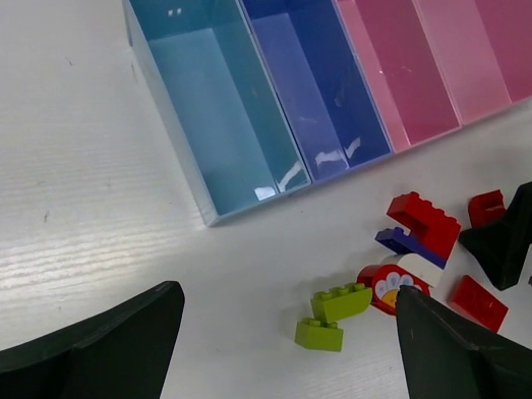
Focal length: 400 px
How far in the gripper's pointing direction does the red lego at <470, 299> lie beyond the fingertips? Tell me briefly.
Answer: Roughly 132 millimetres ahead of the tips.
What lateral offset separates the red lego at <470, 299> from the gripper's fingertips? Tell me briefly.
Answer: Should be 174 millimetres right.
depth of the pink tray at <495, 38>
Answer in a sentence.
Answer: The camera is 433 millimetres from the pink tray at <495, 38>.
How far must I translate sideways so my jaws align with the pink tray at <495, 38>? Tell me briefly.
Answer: 217 millimetres right, roughly.
